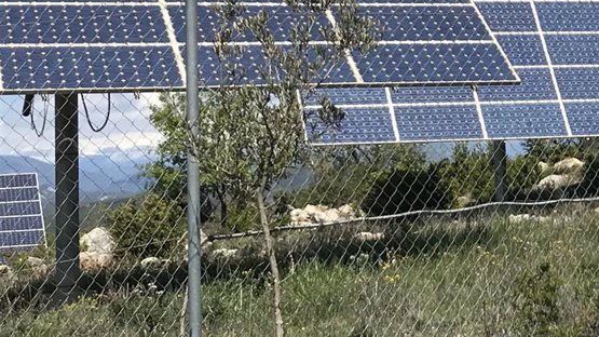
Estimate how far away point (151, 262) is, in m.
11.422
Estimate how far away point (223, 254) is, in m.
11.547
